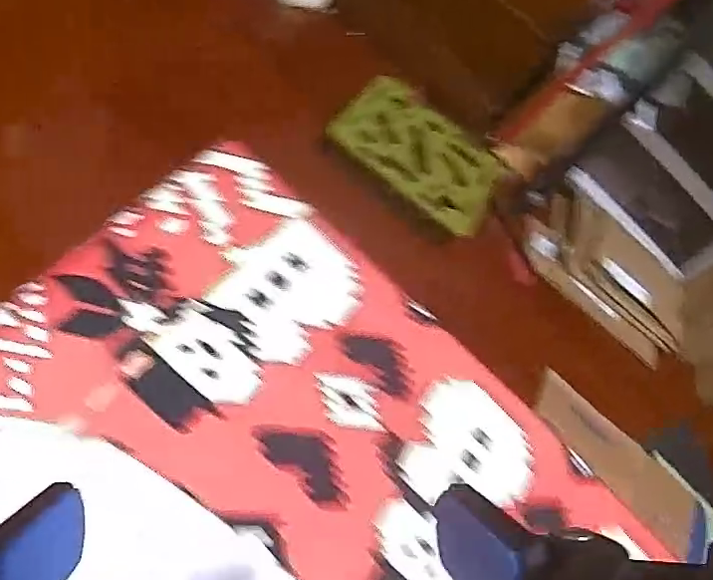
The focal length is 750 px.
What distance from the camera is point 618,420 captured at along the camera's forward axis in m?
1.330

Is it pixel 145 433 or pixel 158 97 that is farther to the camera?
pixel 158 97

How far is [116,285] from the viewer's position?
0.956 ft

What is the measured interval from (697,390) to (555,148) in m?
0.651

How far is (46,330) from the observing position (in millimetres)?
262

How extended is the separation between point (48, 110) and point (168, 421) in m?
0.869

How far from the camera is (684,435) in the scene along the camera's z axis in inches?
56.88

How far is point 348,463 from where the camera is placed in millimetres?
312

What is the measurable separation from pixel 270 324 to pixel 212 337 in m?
0.032

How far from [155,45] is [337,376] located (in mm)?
1038

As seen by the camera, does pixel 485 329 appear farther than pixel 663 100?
No

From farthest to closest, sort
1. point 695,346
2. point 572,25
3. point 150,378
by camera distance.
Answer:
1. point 695,346
2. point 572,25
3. point 150,378

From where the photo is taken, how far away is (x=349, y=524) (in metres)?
0.296

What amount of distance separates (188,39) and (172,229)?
1.051 meters

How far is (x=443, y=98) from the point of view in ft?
5.173

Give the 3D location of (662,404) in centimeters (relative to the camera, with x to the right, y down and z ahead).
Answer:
(65.2, 23.2, 145.5)

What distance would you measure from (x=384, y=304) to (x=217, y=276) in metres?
0.093

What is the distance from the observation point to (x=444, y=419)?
360 millimetres

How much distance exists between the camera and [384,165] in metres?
1.260

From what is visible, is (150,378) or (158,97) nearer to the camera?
(150,378)

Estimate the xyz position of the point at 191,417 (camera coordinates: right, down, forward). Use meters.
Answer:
(-0.064, 0.049, 0.280)

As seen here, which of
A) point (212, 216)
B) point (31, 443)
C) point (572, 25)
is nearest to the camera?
point (31, 443)

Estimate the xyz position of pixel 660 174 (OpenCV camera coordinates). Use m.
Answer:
(0.748, -0.283, 1.686)
